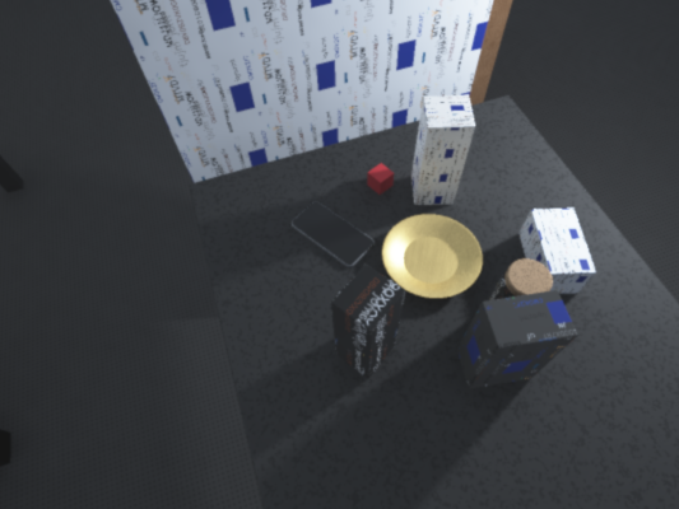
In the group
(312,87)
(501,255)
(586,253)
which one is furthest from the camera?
(312,87)

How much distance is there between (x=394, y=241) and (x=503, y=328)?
304 millimetres

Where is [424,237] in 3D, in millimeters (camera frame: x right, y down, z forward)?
(155, -31, 841)

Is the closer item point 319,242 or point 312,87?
point 319,242

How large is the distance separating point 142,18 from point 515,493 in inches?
37.36

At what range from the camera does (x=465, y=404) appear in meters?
0.69

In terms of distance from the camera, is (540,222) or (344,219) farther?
(344,219)

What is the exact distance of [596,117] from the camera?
232.7 centimetres

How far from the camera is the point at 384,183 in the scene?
2.898ft

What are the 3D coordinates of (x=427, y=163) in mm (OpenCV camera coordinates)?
(149, -154, 789)

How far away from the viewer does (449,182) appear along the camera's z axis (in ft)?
2.73

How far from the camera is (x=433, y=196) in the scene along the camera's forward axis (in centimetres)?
86.4

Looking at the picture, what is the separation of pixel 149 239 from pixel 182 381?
2.241ft

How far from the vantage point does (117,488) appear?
4.906 feet

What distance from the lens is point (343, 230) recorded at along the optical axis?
849 millimetres

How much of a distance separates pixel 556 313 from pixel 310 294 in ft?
1.27

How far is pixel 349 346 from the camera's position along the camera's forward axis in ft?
2.14
